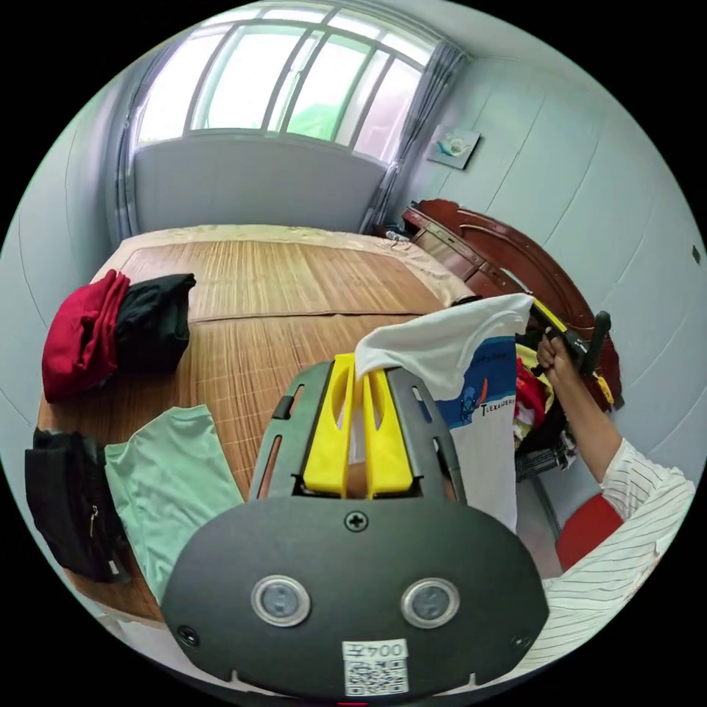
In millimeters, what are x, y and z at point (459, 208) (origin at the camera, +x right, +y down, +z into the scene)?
(1057, -1570, 1659)

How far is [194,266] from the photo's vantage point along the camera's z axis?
30.87 inches

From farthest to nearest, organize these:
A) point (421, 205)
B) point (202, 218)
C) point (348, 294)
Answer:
1. point (421, 205)
2. point (202, 218)
3. point (348, 294)

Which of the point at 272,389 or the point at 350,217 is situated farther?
the point at 350,217

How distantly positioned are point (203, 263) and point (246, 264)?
9.19 inches

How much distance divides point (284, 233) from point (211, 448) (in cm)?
145.3

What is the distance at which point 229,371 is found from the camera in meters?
0.553

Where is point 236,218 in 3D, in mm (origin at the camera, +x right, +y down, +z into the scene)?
(-1270, -1483, 1663)

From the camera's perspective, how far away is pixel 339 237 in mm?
1534

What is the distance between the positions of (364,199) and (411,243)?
36.65 inches

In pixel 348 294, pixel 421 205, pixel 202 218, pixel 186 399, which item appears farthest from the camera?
pixel 421 205

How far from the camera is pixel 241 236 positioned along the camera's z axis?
1.095 meters

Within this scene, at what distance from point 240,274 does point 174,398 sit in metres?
0.664

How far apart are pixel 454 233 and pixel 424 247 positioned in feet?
1.159

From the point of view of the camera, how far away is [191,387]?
1.565 ft

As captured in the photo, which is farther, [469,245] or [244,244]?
[469,245]

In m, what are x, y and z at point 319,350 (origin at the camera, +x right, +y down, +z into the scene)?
(-0.136, -0.033, 0.728)

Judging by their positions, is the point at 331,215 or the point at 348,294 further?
the point at 331,215

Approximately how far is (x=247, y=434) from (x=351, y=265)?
3.797 feet

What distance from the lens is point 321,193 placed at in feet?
6.160

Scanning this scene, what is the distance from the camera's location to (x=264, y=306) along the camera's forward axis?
77.1 centimetres

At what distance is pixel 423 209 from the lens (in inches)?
77.04

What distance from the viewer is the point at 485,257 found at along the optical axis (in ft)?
4.817
